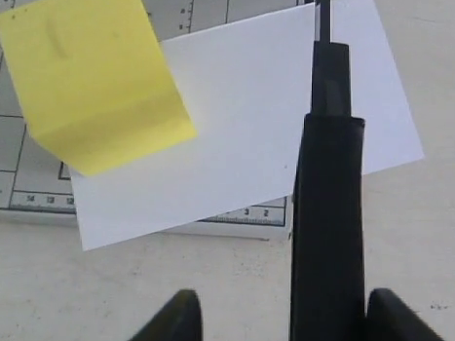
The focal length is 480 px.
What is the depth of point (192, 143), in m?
0.257
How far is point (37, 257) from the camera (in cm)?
28.1
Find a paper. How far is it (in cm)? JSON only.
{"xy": [100, 102], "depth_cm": 19.9}
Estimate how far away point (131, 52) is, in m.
0.204
